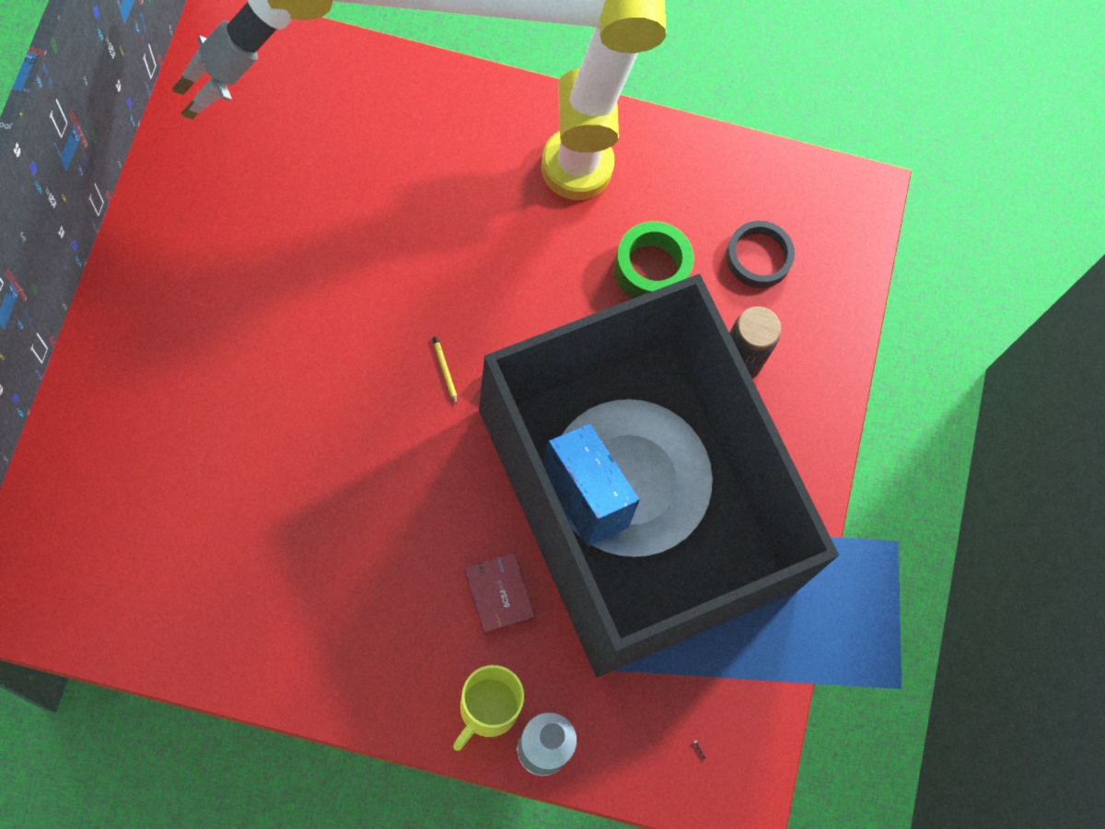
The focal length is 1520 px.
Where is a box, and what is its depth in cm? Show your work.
Pixel: (499, 593)
Endpoints: (489, 560), (509, 627)
Span in the image = √((509 − 489)² + (627 − 560)²) = 70 px
True span ≈ 9.2 cm
Depth = focal length × true span ÷ span in the image = 1520 × 9.2 ÷ 70 = 199.8 cm
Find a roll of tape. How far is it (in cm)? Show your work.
Pixel: (652, 238)
Endpoints: (614, 269), (688, 241)
Span in the image = √((688 − 614)² + (269 − 241)²) = 79 px
True span ≈ 11.5 cm
Depth = focal length × true span ÷ span in the image = 1520 × 11.5 ÷ 79 = 221.3 cm
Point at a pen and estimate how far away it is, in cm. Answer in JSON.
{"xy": [445, 368], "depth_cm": 210.9}
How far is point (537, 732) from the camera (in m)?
1.836
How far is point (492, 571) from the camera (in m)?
2.007
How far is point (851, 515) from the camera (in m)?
2.779
